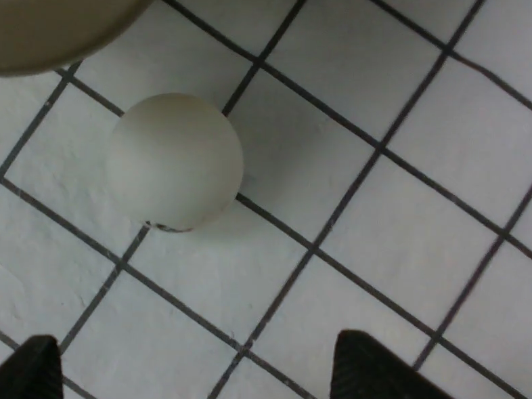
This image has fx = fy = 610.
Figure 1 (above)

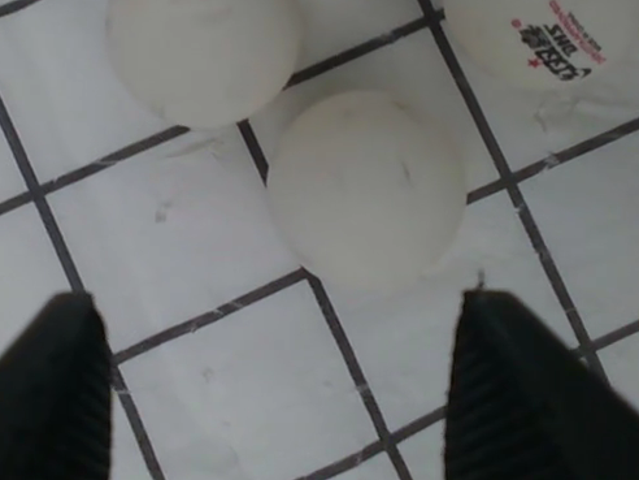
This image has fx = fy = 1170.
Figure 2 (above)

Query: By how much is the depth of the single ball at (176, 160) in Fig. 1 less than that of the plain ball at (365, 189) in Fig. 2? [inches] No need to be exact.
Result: 2 inches
